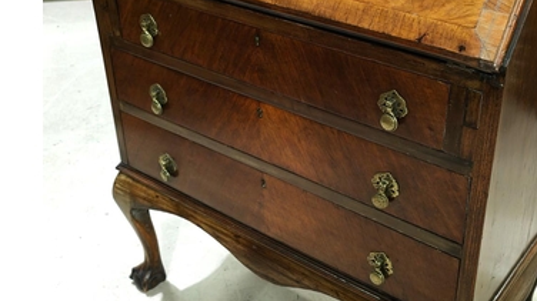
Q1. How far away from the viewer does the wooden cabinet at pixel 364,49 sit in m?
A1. 1.47

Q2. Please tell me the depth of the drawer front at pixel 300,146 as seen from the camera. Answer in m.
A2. 1.64

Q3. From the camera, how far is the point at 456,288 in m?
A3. 1.56

